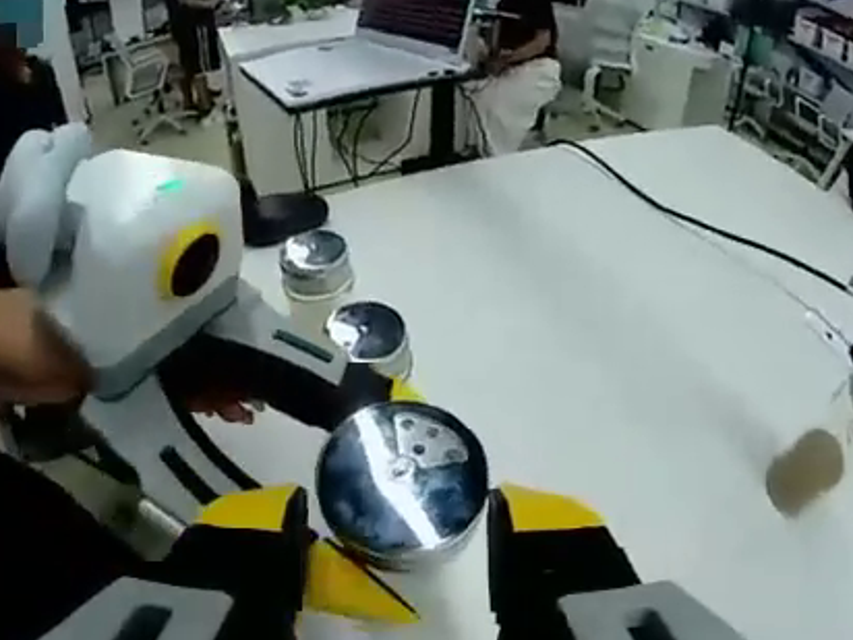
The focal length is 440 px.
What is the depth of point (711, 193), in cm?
52.5
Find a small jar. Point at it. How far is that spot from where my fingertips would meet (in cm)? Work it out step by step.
Where the fingertips would meet: at (432, 472), depth ~ 12.8 cm
Small jar: at (315, 274), depth ~ 26.0 cm
Ahead = object depth - fingertip depth = 26.0 - 12.8 = 13.2 cm
Right of the fingertips ~ -6.0 cm
Down from the fingertips ~ -6.8 cm
Distance = sqrt(ahead**2 + right**2 + down**2) = sqrt(13.2**2 + (-6.0)**2 + (-6.8)**2) = 16.0 cm
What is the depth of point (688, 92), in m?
2.529
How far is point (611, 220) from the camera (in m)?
0.459
